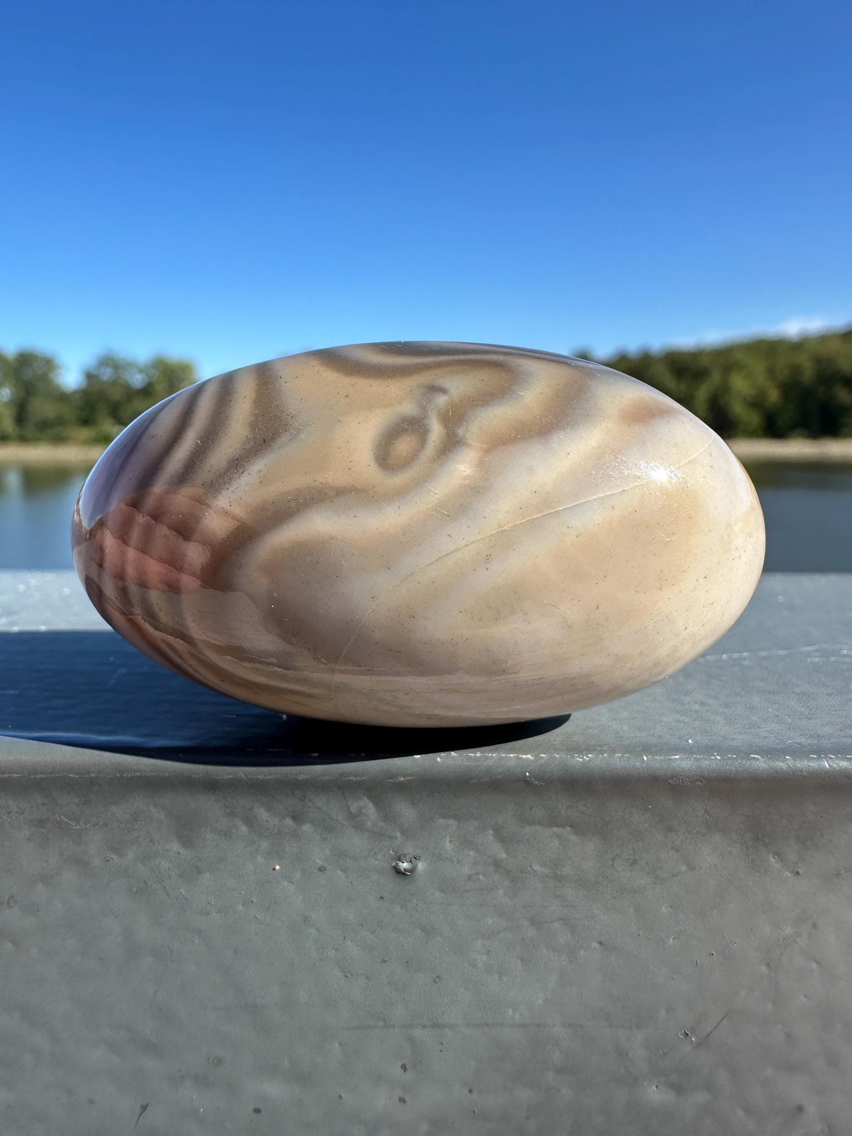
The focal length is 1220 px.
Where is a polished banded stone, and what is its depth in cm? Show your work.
Pixel: (420, 536)
Endpoints: (74, 531), (761, 536)
Size in the image = √((761 − 74)² + (536 − 531)²) = 687 px
Physical size ≈ 6.9 cm
Distance = focal length × physical size / size in the image = 1220 × 6.9 / 687 = 12.3 cm
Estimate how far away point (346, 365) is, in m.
0.129
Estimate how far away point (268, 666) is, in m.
0.125
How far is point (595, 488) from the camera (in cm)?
12.0
